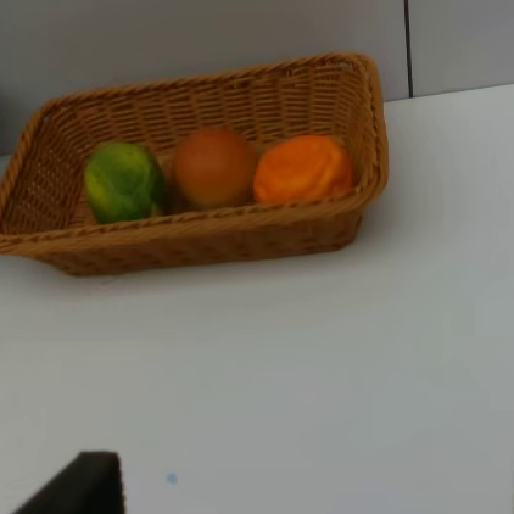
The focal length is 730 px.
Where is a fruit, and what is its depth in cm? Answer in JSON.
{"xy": [307, 167], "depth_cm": 51.6}
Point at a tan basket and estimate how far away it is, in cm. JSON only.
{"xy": [323, 94], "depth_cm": 62.2}
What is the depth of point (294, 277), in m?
0.533
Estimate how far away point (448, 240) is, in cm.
53.5
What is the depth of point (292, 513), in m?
0.409
